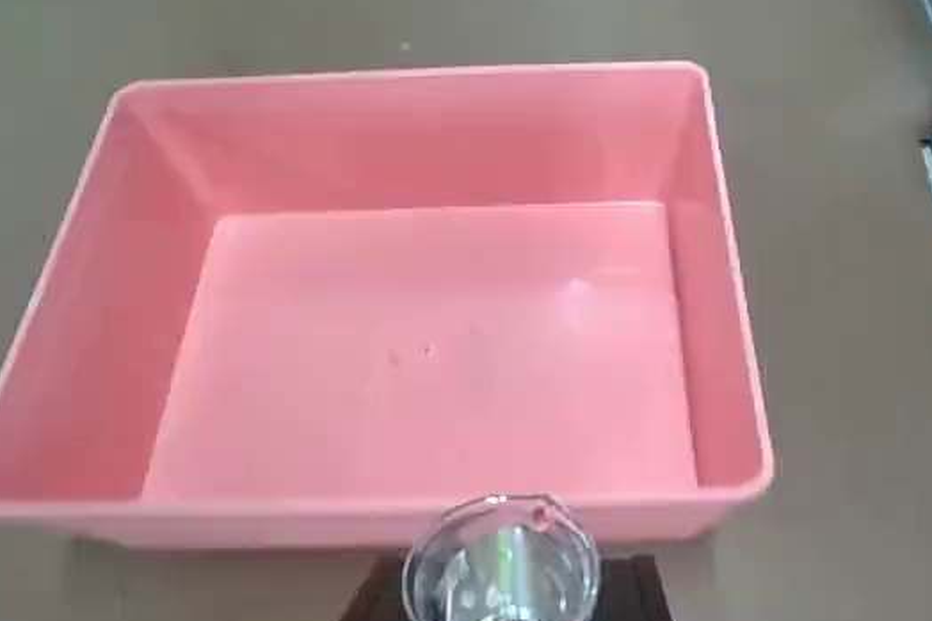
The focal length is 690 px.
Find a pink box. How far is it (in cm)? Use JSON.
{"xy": [393, 515], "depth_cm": 27.4}
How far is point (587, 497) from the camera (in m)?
0.260
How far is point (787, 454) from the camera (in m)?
0.374
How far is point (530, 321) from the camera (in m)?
0.412
